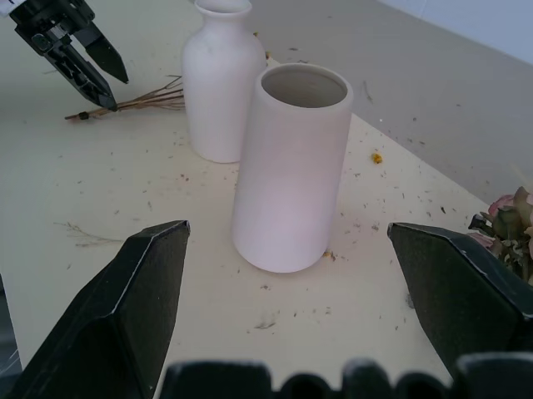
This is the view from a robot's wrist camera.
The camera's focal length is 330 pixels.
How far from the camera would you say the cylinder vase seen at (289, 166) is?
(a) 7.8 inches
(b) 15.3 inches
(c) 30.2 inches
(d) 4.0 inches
a
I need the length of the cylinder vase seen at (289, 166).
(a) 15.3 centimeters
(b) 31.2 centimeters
a
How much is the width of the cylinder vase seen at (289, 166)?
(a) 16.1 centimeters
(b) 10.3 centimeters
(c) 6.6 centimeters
c
